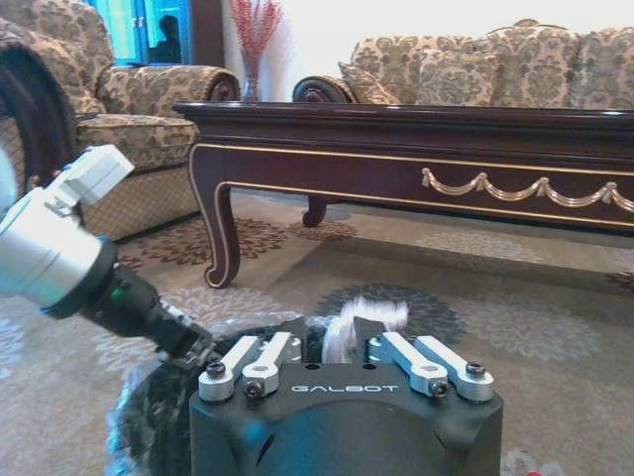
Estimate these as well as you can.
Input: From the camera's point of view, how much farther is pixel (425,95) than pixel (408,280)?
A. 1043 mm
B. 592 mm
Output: A
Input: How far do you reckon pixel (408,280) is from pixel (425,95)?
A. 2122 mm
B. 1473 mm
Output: B
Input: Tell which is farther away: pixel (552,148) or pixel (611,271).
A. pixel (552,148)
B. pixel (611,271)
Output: B
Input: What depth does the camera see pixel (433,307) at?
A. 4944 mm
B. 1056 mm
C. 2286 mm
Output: B
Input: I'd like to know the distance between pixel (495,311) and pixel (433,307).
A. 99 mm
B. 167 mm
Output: B
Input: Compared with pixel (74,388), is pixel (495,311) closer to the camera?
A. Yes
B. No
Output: B
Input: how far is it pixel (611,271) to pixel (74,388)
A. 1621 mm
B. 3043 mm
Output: A
